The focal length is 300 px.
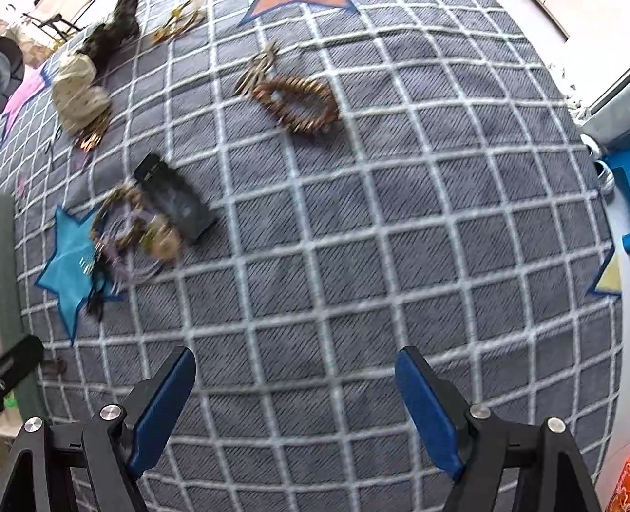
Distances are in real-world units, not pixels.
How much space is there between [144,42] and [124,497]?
36.5 centimetres

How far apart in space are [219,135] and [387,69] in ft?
0.420

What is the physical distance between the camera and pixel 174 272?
18.2 centimetres

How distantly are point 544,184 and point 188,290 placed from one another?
252mm

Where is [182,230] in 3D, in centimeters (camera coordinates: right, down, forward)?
(-8.5, -1.7, 18.1)

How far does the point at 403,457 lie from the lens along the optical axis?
0.494ft

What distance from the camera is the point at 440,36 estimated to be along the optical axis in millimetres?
179

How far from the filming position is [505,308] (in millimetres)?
154

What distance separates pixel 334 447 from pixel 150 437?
13.0 cm

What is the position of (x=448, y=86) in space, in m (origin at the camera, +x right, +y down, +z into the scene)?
(0.097, -0.121, 0.174)

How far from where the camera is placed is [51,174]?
21.7 cm

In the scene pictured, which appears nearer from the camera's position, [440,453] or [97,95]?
[440,453]

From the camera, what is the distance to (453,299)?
0.159m

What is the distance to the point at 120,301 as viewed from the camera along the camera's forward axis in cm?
18.5

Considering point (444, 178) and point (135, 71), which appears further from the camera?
point (135, 71)

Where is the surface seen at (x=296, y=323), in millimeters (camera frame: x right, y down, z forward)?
(-10, 39, 168)

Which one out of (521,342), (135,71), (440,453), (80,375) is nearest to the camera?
(440,453)

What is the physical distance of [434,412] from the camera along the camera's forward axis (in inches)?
2.88

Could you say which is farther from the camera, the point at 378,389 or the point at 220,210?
the point at 220,210

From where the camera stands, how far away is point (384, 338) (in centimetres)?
16.2

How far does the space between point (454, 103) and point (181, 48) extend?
237mm

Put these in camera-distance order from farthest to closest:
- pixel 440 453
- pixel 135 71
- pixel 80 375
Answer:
pixel 135 71
pixel 80 375
pixel 440 453

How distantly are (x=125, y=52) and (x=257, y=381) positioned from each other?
0.353 m
